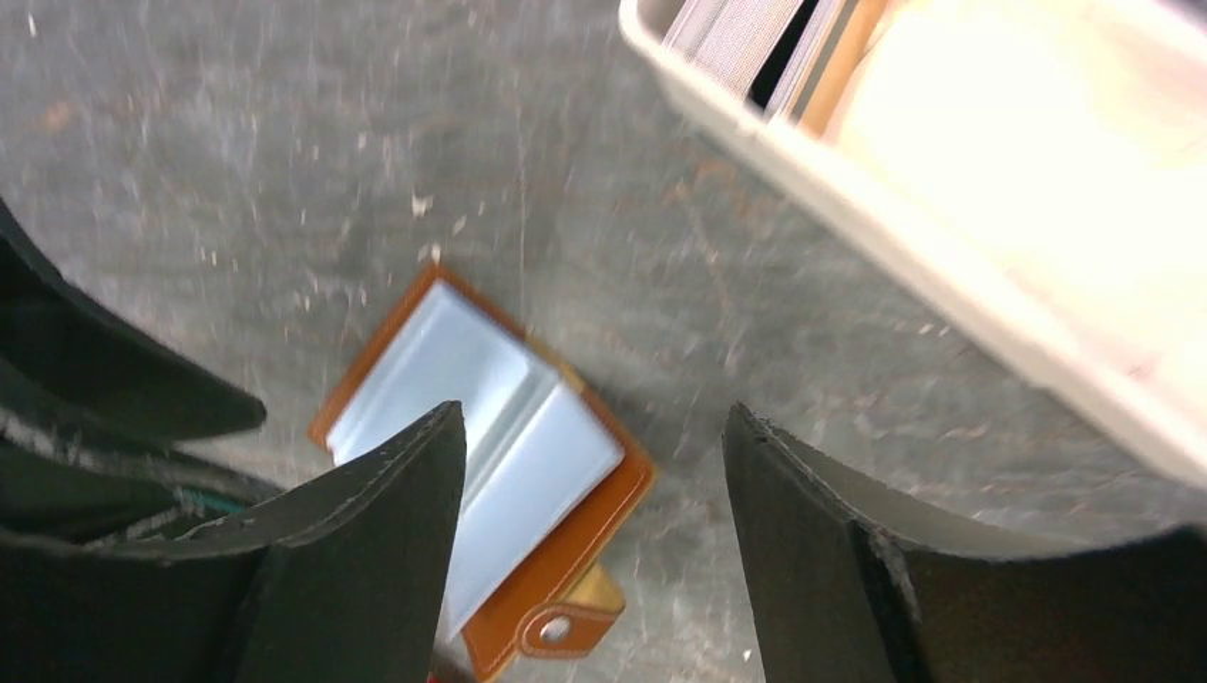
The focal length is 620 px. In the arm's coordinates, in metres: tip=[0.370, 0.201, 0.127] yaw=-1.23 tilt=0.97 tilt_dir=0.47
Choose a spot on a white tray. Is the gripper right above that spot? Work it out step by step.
White tray: at (1008, 184)
Going straight down, the gripper lands at: (649, 400)
Gap right in the picture ≈ 0.141 m
Gap up in the picture ≈ 0.083 m
Picture right, in the arm's axes = (cos(yaw), sin(yaw)) = (cos(-1.23), sin(-1.23)) = (0.334, -0.942)
Picture up, in the arm's axes = (-sin(yaw), cos(yaw)) = (0.942, 0.334)
Move = gap right × picture right + gap up × picture up = 0.141 × (0.334, -0.942) + 0.083 × (0.942, 0.334) = (0.125, -0.105) m
New position = tip + move = (0.370, 0.201) + (0.125, -0.105) = (0.495, 0.096) m
Length of the move = √(0.125² + (-0.105)²) = 0.163 m
Lined up (within 0.02 m)? 0.163 ≥ 0.02, so no
